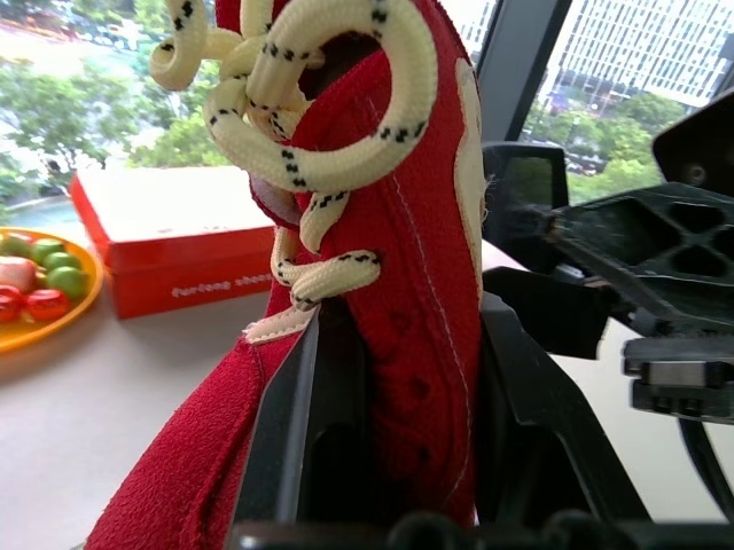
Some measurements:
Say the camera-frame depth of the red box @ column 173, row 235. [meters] It's about 0.38 meters away.
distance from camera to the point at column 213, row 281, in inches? It's about 17 inches away.
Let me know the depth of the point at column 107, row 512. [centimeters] Somewhere near 8 centimeters.
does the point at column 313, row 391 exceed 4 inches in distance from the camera no
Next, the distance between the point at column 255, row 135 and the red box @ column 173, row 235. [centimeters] Looks like 35 centimeters.
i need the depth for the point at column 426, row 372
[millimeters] The camera is 66 millimeters from the point at column 426, row 372.
